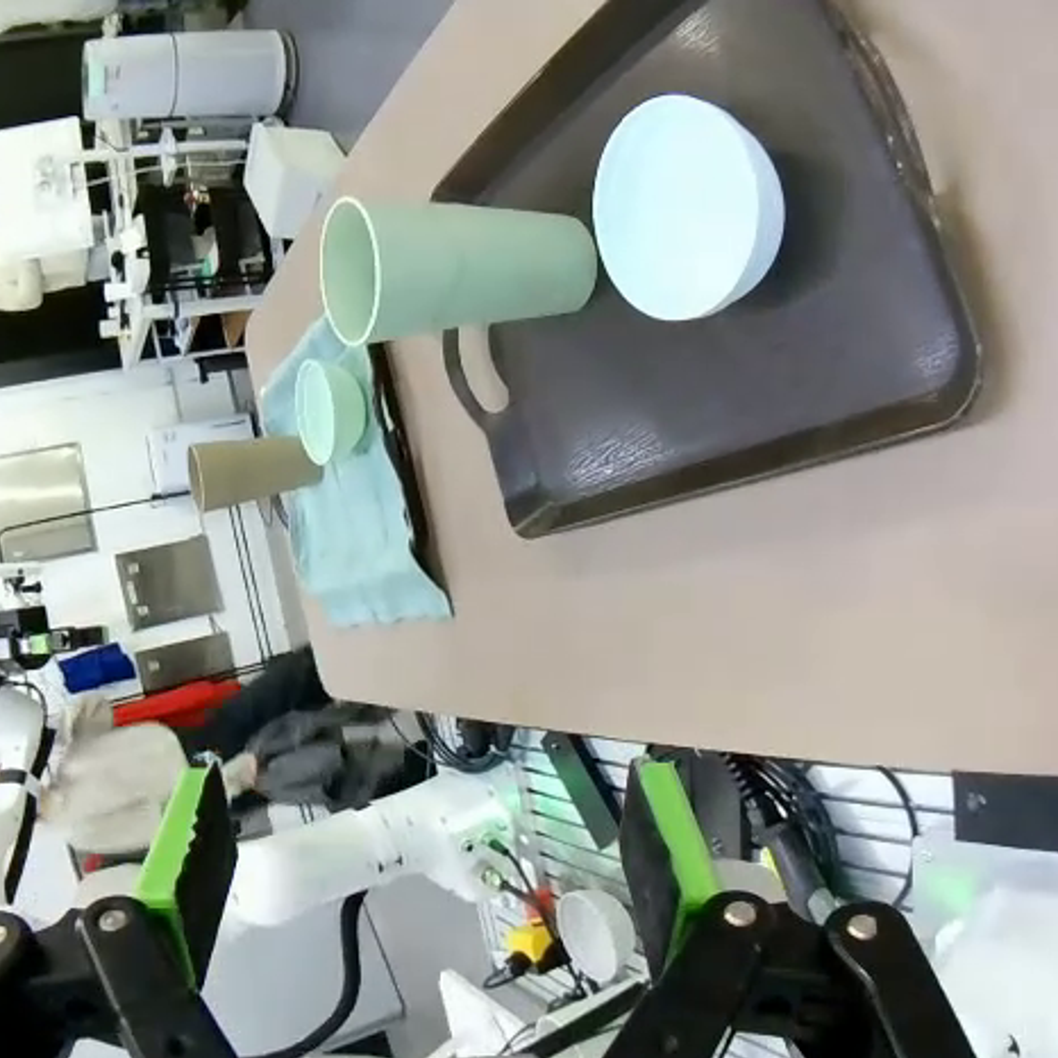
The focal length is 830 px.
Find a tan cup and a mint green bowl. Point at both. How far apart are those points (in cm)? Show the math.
Tan cup: at (230, 475), depth ≈ 95.6 cm
Mint green bowl: at (330, 407), depth ≈ 82.2 cm
Difference in the image plane ≈ 14.3 cm
Depth difference = 95.6 − 82.2 = 13.4 cm
Distance = √(difference in the image plane² + depth difference²) = √(14.3² + 13.4²) = 19.6 cm
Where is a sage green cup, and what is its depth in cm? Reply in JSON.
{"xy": [407, 271], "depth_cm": 42.5}
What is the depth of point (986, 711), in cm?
31.5
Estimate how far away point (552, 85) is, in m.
0.46
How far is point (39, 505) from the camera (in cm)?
420.4
